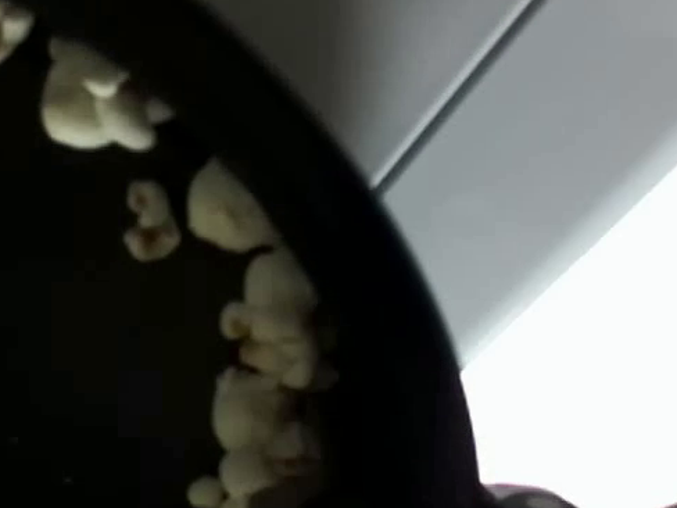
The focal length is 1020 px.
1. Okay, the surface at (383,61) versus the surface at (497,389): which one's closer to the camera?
the surface at (383,61)
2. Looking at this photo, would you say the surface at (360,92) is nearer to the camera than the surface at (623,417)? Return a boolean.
true
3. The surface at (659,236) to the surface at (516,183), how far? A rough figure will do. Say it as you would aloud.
thirty-four centimetres
